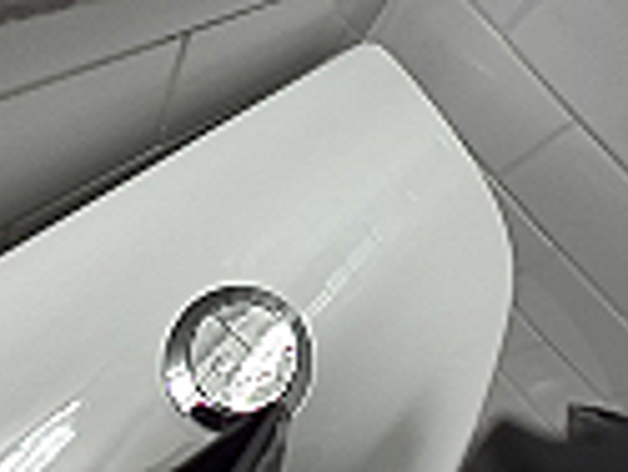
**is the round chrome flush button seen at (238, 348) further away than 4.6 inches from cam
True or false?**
True.

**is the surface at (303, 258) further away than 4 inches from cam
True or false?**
True.

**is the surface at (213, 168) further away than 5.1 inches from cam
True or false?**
True.

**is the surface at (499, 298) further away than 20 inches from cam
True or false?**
False.

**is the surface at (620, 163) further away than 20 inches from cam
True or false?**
False.

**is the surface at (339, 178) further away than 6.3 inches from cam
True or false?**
True.

